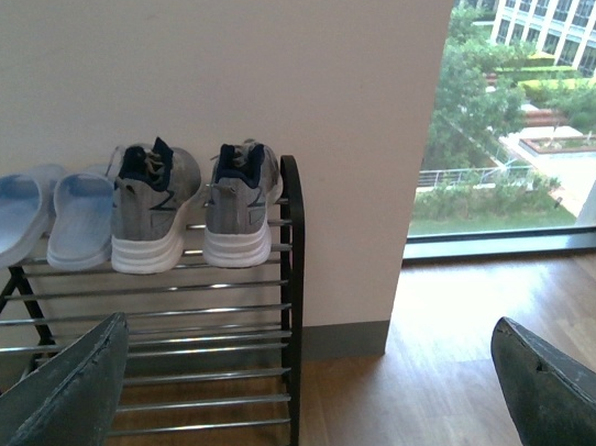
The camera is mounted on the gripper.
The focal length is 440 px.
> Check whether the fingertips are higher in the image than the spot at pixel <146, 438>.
yes
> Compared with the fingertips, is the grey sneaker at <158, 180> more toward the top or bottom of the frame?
top
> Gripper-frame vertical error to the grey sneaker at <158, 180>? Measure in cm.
down by 13.7 cm
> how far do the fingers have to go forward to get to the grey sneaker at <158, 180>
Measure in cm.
39.9 cm
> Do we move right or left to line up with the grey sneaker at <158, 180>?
left
